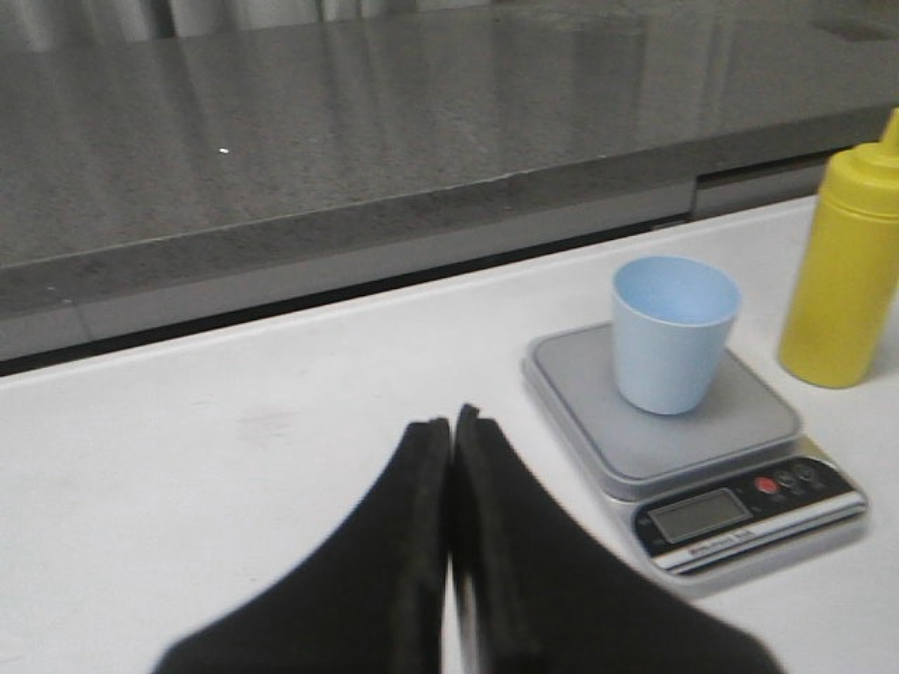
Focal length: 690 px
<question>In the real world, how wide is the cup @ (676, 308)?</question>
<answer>0.065 m</answer>
